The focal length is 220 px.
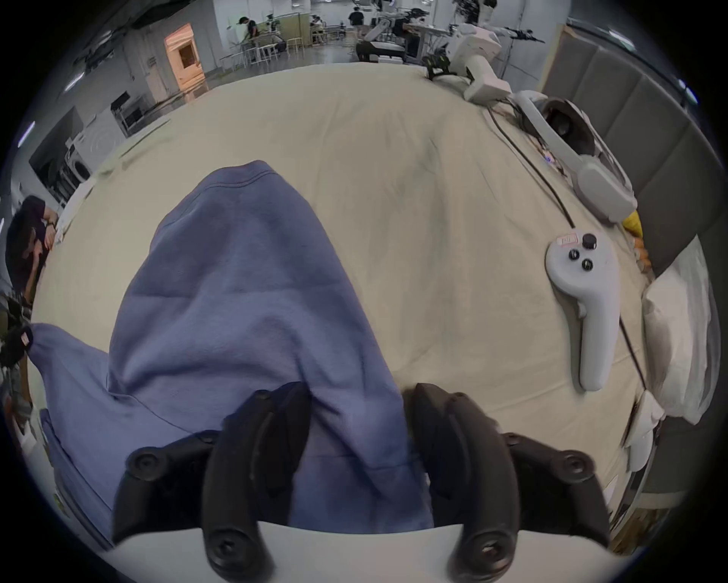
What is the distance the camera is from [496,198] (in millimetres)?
153

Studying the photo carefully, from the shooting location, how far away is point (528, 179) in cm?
17.1

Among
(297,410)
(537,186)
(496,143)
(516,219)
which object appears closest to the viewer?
(297,410)

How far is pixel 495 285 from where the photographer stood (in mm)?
123

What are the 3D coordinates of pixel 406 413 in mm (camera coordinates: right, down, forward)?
(23, 65, 102)

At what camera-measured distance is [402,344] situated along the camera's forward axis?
0.109m

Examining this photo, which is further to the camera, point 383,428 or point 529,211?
point 529,211

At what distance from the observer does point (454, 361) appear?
0.106 m

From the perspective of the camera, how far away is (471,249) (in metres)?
0.132

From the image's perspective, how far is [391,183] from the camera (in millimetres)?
150

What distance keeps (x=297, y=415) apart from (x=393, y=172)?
0.177 metres

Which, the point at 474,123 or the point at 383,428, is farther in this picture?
the point at 474,123

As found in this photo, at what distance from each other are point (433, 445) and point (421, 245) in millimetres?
111

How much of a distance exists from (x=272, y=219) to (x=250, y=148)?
0.123m

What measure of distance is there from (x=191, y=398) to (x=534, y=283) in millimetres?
248

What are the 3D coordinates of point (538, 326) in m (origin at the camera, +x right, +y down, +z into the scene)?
(0.119, 0.024, 0.114)

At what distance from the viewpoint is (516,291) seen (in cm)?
12.3

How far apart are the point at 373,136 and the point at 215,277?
0.189 meters

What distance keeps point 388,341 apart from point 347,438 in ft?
0.183

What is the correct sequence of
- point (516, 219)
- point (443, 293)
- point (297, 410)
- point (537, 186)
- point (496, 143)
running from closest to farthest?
point (297, 410)
point (443, 293)
point (516, 219)
point (537, 186)
point (496, 143)

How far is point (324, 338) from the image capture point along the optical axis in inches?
4.27

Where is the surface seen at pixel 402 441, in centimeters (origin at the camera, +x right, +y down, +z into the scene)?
(2.0, 7.7, 9.3)
